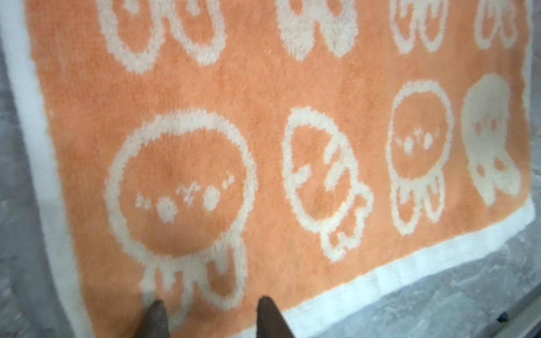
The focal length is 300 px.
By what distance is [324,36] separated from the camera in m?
0.12

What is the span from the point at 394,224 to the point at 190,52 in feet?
0.40

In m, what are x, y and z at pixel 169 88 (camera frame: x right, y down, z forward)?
(-0.031, -0.023, 0.086)

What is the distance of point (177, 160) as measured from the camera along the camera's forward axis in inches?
3.57

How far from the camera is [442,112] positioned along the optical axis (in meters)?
0.17

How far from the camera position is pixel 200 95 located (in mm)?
92

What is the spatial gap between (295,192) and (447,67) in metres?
0.10

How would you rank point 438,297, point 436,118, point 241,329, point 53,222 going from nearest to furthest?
point 53,222 → point 241,329 → point 436,118 → point 438,297

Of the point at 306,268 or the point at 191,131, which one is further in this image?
the point at 306,268

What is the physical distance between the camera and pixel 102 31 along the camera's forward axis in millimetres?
73

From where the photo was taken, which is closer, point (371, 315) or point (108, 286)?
point (108, 286)

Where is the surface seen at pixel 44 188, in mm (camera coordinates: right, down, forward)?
(-62, 5, 73)

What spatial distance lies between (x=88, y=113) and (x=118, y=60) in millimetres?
16

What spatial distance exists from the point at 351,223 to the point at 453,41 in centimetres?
9.9

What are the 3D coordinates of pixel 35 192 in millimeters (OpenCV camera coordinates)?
(-64, 6, 72)

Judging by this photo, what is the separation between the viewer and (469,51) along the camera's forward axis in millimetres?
172

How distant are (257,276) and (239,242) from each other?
0.62 inches

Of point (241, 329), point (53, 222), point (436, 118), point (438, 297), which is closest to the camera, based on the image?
point (53, 222)

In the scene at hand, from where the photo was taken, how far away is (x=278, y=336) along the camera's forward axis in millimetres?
80

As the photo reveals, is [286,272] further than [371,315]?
No

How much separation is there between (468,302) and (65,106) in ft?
0.81

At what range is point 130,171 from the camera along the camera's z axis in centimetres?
8.3

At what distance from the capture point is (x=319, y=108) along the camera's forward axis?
0.12 meters
